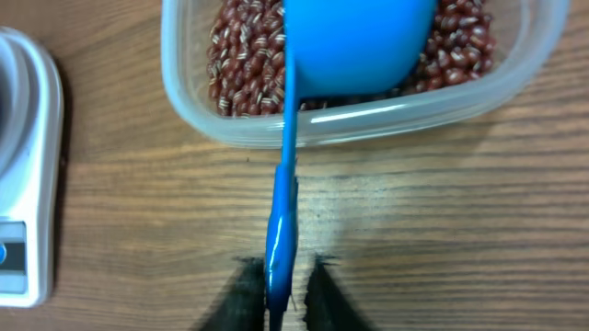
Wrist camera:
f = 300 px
**How far forward until the jaws are level with the scale at pixel [31, 99]? Use mm. Number only.**
149

**How far left or right should I steer the arm to line up with the small blue plastic scoop at pixel [356, 39]? Use mm. Number only. Positive means right.**
21

**For the fingers to point straight at the scale at pixel [31, 99], how much horizontal and vertical travel is needed? Use mm. Number only. Use signs: + is right and down.**
-197, -23

**The small blue plastic scoop at pixel [356, 39] relative to the end effector axis, up/down, as seen from the wrist camera? Use mm. Number only. Positive means down.**
-68

**depth of the small blue plastic scoop at pixel [356, 39]
Use mm. Number only.**
99

